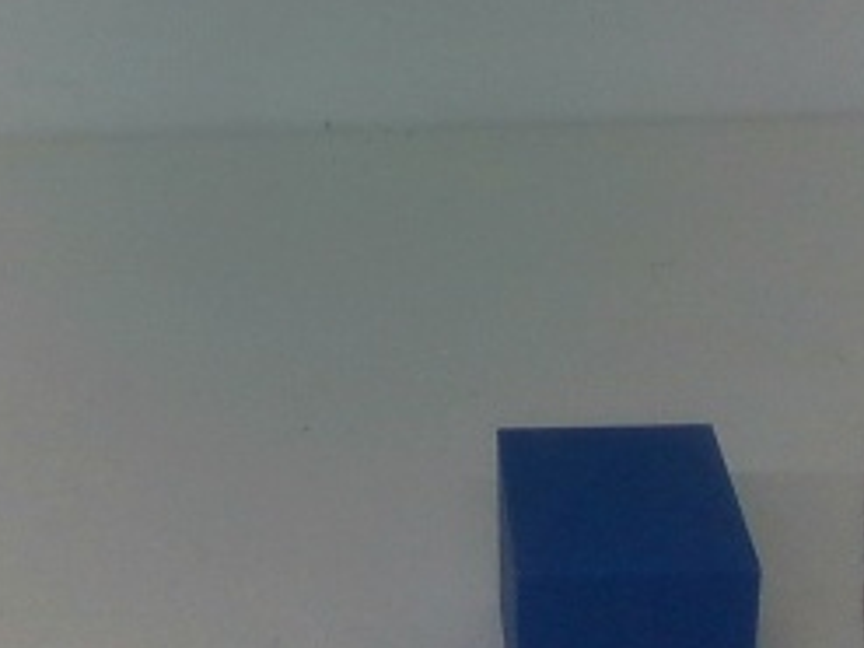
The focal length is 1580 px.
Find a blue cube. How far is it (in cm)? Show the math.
Position in the image: (627, 551)
Opposite edges: (500, 585), (756, 580)
Span in the image = √((756 - 500)² + (585 - 580)²) = 256 px
Actual span ≈ 5.0 cm
Distance = focal length · actual span / span in the image = 1580 · 5.0 / 256 = 30.9 cm
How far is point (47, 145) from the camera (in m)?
0.646
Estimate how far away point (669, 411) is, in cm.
46.0
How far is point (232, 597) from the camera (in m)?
0.397
